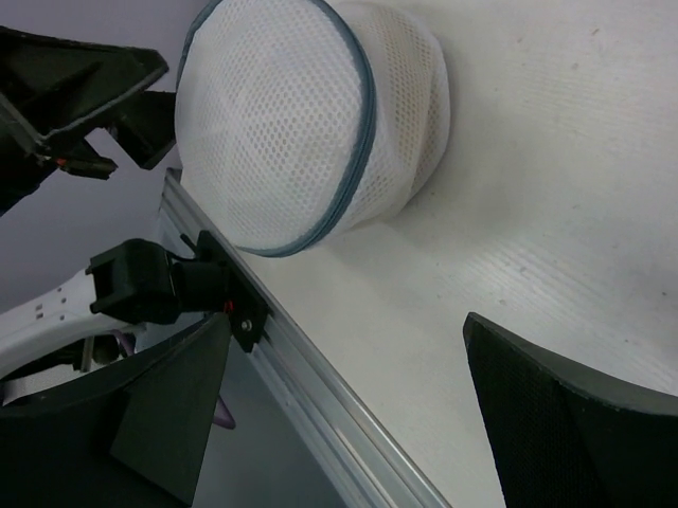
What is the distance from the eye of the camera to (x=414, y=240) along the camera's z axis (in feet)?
1.05

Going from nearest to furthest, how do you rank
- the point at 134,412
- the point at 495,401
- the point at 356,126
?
the point at 134,412
the point at 495,401
the point at 356,126

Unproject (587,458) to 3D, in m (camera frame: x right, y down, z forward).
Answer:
(0.041, 0.034, 0.071)

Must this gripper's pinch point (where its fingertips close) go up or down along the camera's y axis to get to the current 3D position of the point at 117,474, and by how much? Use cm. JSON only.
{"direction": "down", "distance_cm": 2.2}

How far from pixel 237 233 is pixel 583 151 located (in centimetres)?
21.1

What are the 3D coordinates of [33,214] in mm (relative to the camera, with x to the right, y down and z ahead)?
(-482, -71, 631)

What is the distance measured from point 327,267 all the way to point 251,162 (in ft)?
0.58

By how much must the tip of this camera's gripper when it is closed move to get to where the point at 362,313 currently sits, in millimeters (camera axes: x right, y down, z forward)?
(15, 28, 213)

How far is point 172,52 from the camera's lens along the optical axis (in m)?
0.63

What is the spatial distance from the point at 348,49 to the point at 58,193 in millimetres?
624

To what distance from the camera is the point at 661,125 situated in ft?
0.67

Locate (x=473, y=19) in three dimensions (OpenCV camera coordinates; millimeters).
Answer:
(85, -165, 281)

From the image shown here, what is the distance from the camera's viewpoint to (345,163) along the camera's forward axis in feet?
0.70

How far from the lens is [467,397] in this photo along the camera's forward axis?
11.19 inches

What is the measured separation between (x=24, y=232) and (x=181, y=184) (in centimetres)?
24.4

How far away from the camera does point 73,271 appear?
70.7 cm

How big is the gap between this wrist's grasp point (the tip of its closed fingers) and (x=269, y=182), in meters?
0.11

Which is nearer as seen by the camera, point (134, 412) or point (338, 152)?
point (134, 412)

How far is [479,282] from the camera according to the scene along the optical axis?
278mm

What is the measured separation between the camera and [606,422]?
6.6 cm

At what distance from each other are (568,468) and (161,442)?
0.09 m

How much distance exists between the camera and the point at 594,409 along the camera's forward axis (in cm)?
6.9

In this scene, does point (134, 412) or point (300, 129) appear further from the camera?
point (300, 129)

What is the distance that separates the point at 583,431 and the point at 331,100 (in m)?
0.18

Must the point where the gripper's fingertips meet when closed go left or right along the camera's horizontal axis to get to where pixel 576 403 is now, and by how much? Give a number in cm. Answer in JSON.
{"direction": "right", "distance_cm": 4.3}

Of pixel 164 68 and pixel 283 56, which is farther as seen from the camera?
pixel 164 68

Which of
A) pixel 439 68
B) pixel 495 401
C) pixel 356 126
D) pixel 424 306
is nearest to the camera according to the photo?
pixel 495 401
